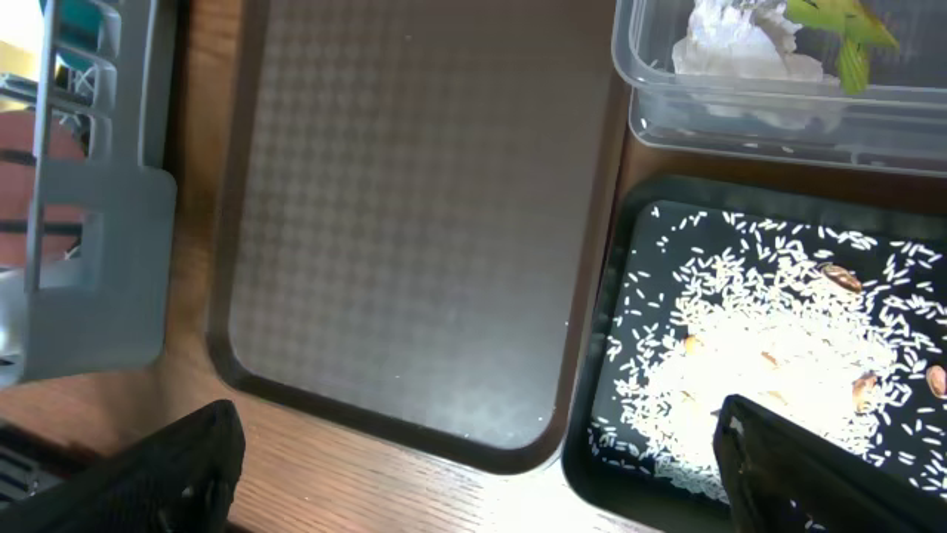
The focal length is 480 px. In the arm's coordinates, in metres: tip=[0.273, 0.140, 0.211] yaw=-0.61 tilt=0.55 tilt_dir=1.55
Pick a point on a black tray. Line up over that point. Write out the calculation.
Black tray: at (600, 387)
Spot straight below the gripper: (581, 329)
Gap right in the image ≈ 0.011 m
Gap up in the image ≈ -0.036 m
Image right, in the arm's axes = (cos(yaw), sin(yaw)) = (cos(-0.61), sin(-0.61)) = (0.820, -0.573)
Image up, in the arm's axes = (-sin(yaw), cos(yaw)) = (0.573, 0.820)
Move = gap right × image right + gap up × image up = 0.011 × (0.820, -0.573) + (-0.036) × (0.573, 0.820) = (-0.012, -0.036) m
New position = tip + move = (0.273, 0.140) + (-0.012, -0.036) = (0.261, 0.104) m
Distance to move = √((-0.012)² + (-0.036)²) = 0.038 m
Already lined up (within 0.02 m)? 0.038 ≥ 0.02, so no
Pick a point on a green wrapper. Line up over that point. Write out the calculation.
Green wrapper: at (854, 64)
Spot straight below the gripper: (581, 329)
Gap right in the image ≈ 0.103 m
Gap up in the image ≈ 0.106 m
Image right, in the arm's axes = (cos(yaw), sin(yaw)) = (cos(-0.61), sin(-0.61)) = (0.820, -0.573)
Image up, in the arm's axes = (-sin(yaw), cos(yaw)) = (0.573, 0.820)
Move = gap right × image right + gap up × image up = 0.103 × (0.820, -0.573) + 0.106 × (0.573, 0.820) = (0.145, 0.028) m
New position = tip + move = (0.273, 0.140) + (0.145, 0.028) = (0.418, 0.168) m
Distance to move = √(0.145² + 0.028²) = 0.148 m
Already lined up (within 0.02 m)? 0.148 ≥ 0.02, so no
